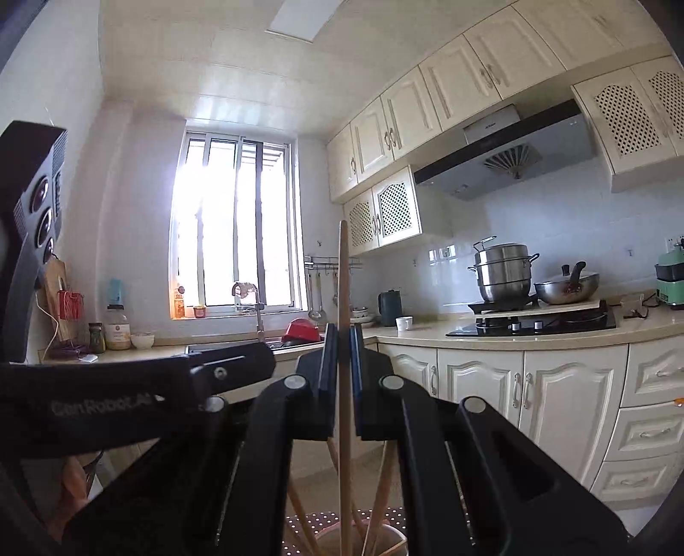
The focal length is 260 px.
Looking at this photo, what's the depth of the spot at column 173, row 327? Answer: About 128.7 cm from the camera.
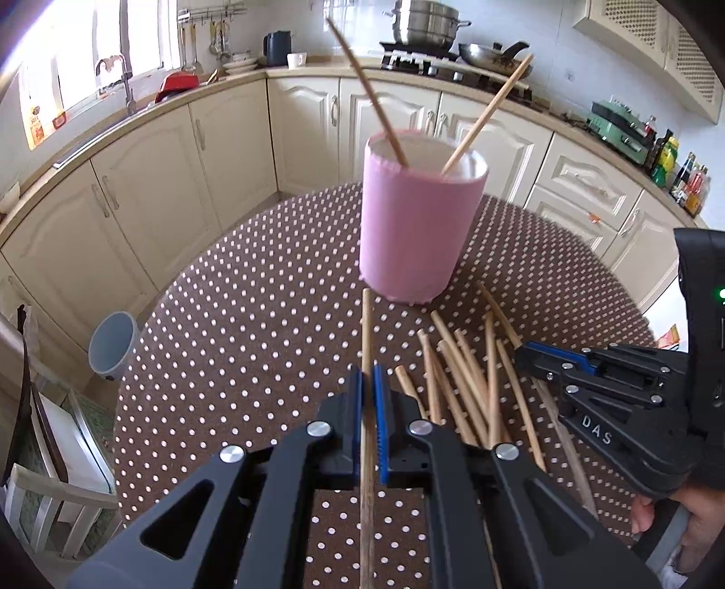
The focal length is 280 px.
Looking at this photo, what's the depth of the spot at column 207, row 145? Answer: About 87.0 cm from the camera.
